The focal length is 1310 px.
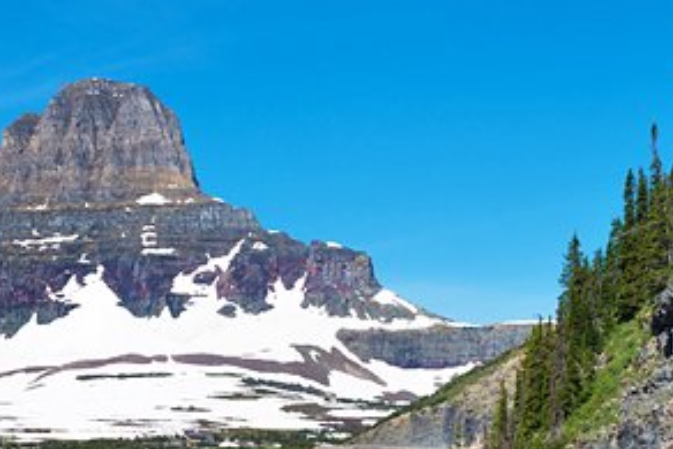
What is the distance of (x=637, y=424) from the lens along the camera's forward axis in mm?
58920

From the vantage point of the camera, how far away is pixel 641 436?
58064mm

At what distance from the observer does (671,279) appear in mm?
63270

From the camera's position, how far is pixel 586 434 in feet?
215

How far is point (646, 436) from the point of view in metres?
57.8
